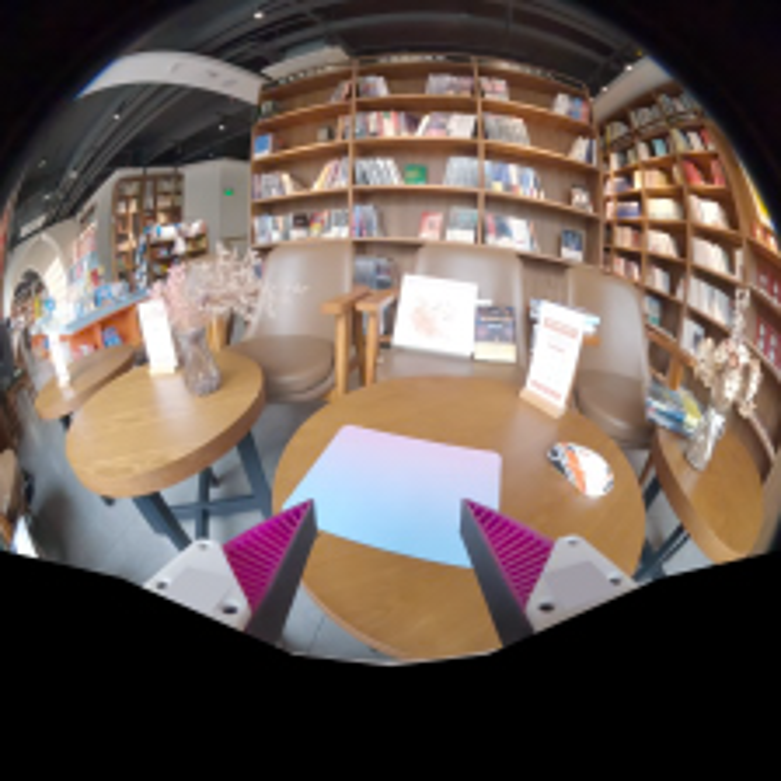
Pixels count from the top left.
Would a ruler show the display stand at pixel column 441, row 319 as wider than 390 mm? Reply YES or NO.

NO

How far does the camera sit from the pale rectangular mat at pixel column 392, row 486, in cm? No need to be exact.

It's roughly 40 cm from the lens.

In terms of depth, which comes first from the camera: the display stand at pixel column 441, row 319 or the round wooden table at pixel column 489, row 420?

It looks like the round wooden table is nearer.

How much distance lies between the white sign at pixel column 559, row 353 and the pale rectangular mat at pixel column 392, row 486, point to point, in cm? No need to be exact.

Around 40 cm.

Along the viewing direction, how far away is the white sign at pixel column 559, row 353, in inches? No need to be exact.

Close to 21 in.

